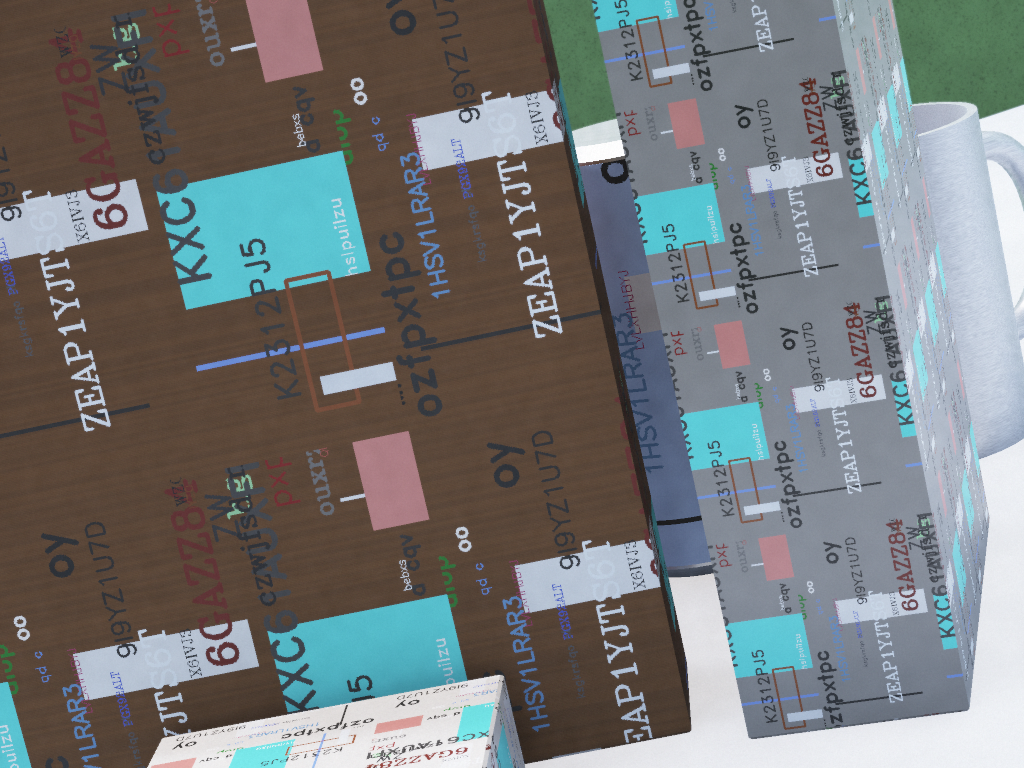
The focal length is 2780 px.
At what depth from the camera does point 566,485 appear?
0.697 m

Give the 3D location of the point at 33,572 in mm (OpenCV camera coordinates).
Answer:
(-122, 48, 708)

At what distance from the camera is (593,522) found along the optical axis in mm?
699

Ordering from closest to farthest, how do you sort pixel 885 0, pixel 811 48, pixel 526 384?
pixel 811 48
pixel 526 384
pixel 885 0

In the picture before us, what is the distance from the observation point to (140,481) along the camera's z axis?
0.701 m

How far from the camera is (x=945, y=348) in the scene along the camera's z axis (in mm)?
777

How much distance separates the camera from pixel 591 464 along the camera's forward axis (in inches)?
27.39

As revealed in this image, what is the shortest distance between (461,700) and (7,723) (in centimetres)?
12.1

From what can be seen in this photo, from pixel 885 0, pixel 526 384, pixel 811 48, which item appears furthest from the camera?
pixel 885 0

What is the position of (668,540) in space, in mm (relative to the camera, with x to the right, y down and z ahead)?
(47, 47, 832)

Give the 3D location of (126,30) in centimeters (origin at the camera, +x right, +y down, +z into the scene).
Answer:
(-9.3, -8.6, 67.4)

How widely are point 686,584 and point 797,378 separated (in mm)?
173

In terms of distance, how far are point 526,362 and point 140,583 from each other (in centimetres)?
11.4

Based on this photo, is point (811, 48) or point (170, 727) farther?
point (170, 727)

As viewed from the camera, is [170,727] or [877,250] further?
[170,727]

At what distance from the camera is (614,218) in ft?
2.651

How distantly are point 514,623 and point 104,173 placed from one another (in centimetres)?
15.3

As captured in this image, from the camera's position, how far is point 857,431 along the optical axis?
0.671 m

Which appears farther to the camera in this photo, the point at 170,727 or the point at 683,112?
the point at 170,727

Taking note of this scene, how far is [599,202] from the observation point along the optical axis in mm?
808

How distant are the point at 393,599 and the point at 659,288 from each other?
108 mm

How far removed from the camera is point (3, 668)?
2.344 ft

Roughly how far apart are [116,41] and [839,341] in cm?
18.9
